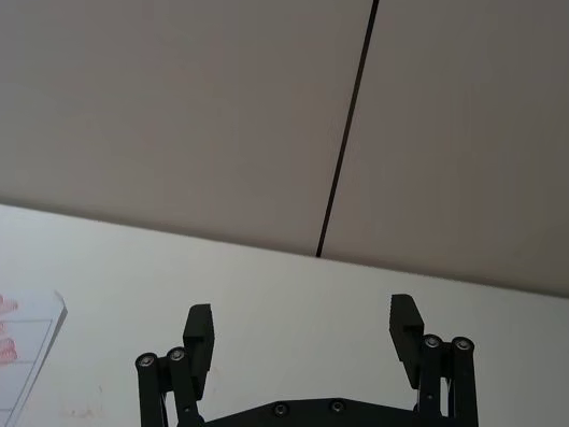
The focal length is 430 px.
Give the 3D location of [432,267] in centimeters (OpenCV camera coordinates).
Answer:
(13.9, 5.0, 39.4)

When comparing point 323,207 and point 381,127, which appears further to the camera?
point 323,207

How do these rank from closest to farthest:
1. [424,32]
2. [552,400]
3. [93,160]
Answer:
[424,32] → [552,400] → [93,160]

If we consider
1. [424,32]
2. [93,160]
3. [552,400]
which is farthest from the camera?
[93,160]

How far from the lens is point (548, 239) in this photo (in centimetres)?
35.6

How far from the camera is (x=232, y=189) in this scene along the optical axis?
1.242ft

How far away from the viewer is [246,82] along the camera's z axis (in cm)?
32.0

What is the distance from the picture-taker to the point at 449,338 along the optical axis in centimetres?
34.9

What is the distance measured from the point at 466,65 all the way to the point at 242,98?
0.164 meters

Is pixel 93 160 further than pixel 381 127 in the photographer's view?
Yes

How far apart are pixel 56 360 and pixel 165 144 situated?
18.3 centimetres

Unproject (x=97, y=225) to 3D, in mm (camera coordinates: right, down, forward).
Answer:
(-173, 11, 395)

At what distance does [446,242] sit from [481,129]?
0.110 meters

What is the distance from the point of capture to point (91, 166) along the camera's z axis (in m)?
0.389

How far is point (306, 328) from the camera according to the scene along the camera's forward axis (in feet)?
1.113

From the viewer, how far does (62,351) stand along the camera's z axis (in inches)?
11.93

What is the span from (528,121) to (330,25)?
0.523ft

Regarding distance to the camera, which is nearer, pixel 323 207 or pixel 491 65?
pixel 491 65

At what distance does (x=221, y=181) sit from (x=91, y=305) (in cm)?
14.4

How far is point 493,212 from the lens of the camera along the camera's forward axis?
0.350 m

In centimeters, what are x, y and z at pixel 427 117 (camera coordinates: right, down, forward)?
(10.7, -7.2, 31.2)

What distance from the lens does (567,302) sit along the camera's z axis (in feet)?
1.277

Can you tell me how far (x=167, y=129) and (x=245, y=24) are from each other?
112 mm
